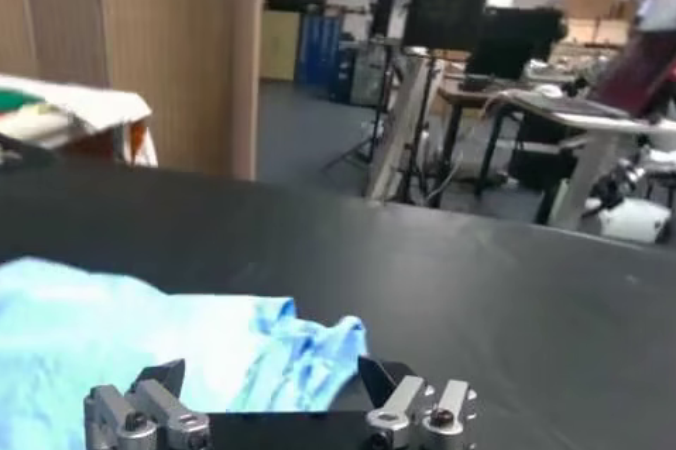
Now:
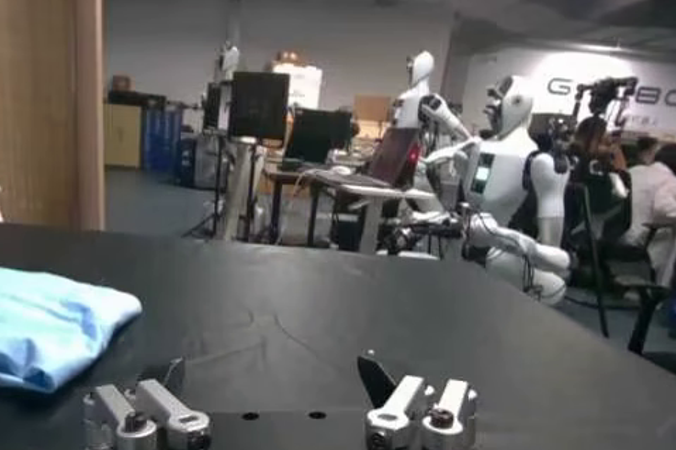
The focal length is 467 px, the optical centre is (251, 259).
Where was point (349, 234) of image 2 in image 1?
[540, 169]
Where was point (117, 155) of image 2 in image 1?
[272, 67]
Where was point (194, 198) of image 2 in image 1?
[350, 116]
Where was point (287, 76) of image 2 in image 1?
out of view
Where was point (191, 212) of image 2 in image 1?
[346, 133]
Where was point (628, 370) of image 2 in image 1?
out of view
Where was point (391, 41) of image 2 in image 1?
out of view
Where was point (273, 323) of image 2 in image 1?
[508, 388]
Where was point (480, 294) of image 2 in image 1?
out of view
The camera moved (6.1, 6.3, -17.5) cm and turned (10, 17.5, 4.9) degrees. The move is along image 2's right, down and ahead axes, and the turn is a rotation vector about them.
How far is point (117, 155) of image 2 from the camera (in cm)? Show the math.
Same point in image 1: (272, 67)
Lens distortion: small
With the camera's turn undone = (272, 67) rotated by (-10, -17.5, -4.9) degrees = (116, 157)
Shift in y = 157 − 155 = 2 px, too small to triangulate
Depth by eye ≈ 684.9 cm
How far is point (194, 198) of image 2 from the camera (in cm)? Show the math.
Same point in image 1: (350, 116)
Lens distortion: small
With the camera's turn undone = (350, 116) rotated by (-10, -17.5, -4.9) degrees = (196, 202)
Shift in y = 202 − 198 = 4 px, too small to triangulate
Depth by eye ≈ 558.0 cm
